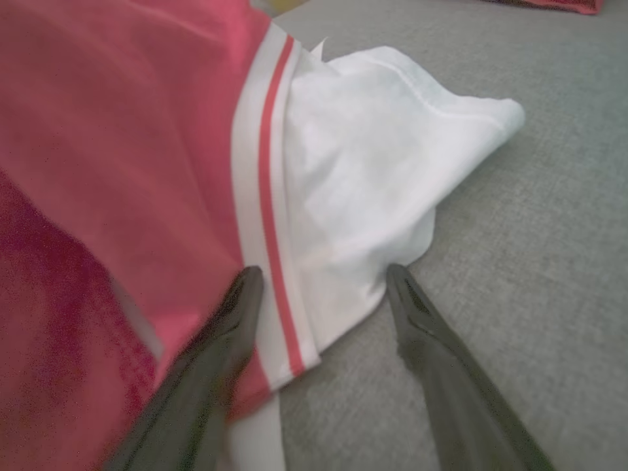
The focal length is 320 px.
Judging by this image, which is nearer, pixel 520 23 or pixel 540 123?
pixel 540 123

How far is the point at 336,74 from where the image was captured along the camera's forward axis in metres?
0.150

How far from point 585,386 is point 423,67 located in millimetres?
176

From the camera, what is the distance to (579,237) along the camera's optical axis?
0.102m

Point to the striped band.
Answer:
[268, 216]

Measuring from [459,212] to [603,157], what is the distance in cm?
6.8

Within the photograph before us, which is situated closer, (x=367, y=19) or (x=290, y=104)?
(x=290, y=104)

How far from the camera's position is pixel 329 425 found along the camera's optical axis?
3.18 inches

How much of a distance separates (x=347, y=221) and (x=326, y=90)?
6.6cm

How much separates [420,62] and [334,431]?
0.649ft

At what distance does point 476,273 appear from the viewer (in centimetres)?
9.9

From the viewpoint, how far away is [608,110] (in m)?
0.141

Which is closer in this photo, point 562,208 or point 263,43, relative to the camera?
point 562,208

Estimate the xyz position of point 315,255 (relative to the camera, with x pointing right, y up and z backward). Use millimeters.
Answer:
(1, -7, -110)

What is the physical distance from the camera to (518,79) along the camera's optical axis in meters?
0.165

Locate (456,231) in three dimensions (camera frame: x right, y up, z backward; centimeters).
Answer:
(5.0, 0.1, -11.0)

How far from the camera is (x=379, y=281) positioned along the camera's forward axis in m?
0.103

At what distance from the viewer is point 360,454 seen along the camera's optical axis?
0.075m
